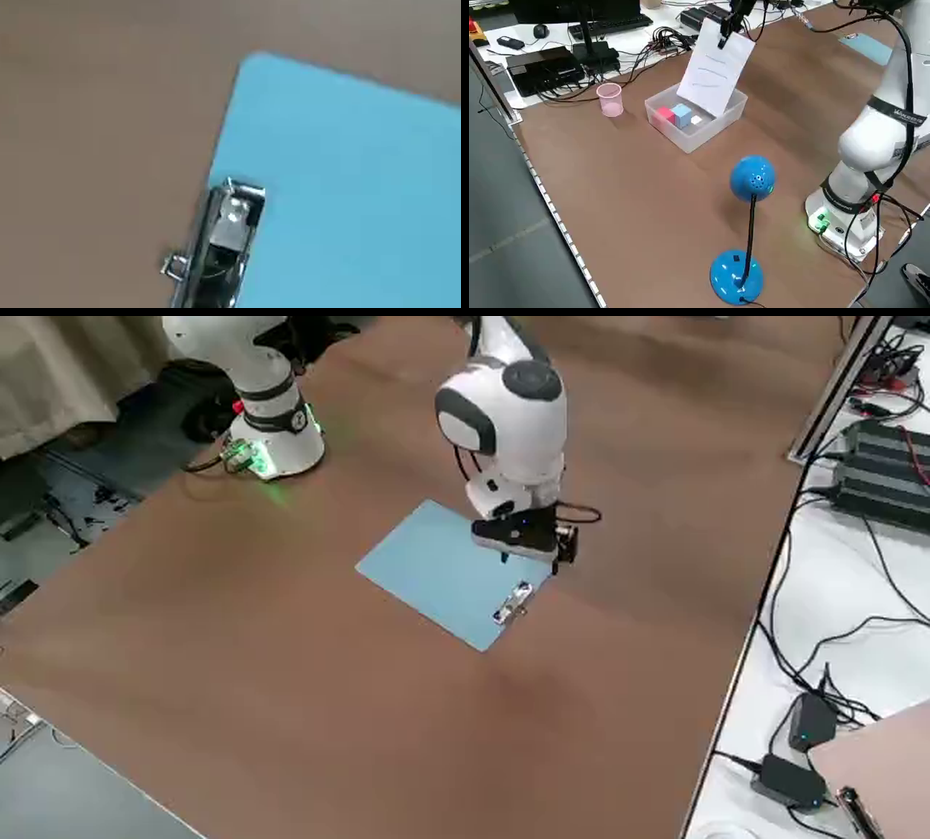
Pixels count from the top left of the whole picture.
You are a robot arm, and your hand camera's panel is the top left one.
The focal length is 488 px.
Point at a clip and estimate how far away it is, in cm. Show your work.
Position in the image: (211, 277)
Edge pixels: (166, 263), (240, 284)
Apparent span = sqrt((240 - 166)^2 + (284 - 263)^2) = 77 px
Physical span ≈ 3.8 cm
Distance = focal length * physical span / apparent span = 488 * 3.8 / 77 = 24.1 cm
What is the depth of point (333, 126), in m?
0.23
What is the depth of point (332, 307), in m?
0.24
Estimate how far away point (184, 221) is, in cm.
24.0
